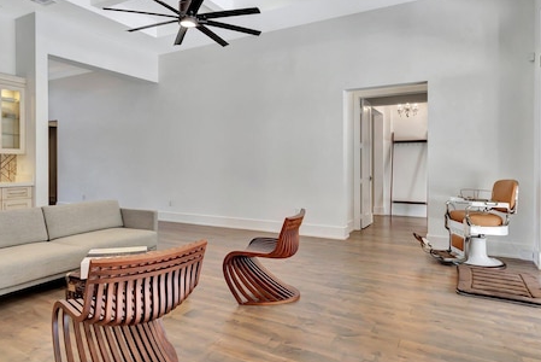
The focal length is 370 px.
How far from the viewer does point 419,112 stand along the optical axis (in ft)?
29.8

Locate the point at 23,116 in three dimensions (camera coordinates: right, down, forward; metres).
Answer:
(-3.87, -1.01, 5.72)

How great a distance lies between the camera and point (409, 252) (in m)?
5.09

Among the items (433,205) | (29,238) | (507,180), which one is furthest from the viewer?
(433,205)

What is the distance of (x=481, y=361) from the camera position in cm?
231

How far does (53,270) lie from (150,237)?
3.64ft

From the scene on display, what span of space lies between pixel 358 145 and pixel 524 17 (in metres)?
2.87

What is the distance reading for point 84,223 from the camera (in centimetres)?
415

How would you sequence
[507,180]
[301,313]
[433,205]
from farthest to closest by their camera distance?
[433,205]
[507,180]
[301,313]

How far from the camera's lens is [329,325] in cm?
281

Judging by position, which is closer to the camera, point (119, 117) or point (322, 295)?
point (322, 295)

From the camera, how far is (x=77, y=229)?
4.06m

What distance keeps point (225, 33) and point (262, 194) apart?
3.00 metres

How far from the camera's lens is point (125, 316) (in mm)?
1789

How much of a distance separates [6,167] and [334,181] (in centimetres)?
532

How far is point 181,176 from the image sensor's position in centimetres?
768

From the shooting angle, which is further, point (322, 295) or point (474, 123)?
point (474, 123)

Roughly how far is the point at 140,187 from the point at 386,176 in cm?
588

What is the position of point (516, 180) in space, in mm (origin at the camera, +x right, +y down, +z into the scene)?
(2984, -10, 4586)

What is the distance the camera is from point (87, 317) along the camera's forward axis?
1.76 meters

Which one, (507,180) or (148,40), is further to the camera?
(148,40)

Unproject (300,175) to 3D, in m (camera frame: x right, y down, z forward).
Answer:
(0.51, -0.10, 6.40)

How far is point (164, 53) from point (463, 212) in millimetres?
6389
